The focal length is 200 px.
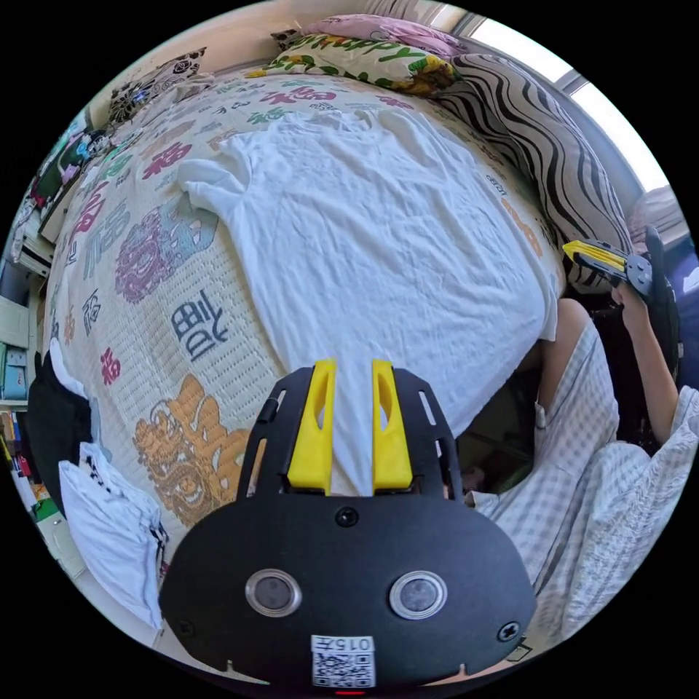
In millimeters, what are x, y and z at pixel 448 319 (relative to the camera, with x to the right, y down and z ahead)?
(129, -49, 255)

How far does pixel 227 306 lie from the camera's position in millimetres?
203

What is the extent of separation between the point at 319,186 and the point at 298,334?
219 mm

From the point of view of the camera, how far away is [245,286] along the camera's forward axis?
0.207 metres

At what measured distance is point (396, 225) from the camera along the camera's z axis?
0.250 metres

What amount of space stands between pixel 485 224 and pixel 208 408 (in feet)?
1.717

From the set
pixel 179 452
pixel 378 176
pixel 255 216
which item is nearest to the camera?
pixel 179 452

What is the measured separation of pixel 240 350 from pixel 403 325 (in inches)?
7.55

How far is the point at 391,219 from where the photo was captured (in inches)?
9.80

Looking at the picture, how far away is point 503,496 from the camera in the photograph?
8.76 inches

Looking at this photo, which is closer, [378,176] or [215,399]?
[215,399]

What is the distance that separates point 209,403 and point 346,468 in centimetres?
17.1

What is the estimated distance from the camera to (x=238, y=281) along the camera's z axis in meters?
0.206

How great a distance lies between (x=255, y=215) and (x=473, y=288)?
0.326m

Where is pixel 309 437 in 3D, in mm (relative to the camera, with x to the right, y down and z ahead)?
(-17, 32, 74)

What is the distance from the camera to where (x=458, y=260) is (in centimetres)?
26.6

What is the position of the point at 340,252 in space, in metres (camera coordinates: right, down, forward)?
(-0.015, -0.127, 0.232)

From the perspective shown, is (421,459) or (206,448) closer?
(421,459)

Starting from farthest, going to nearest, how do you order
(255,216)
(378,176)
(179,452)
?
(378,176) → (255,216) → (179,452)

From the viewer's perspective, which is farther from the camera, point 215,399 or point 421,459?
point 215,399

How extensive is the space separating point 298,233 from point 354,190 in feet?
0.377

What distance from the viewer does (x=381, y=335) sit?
0.774 ft

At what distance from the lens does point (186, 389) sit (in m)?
0.190
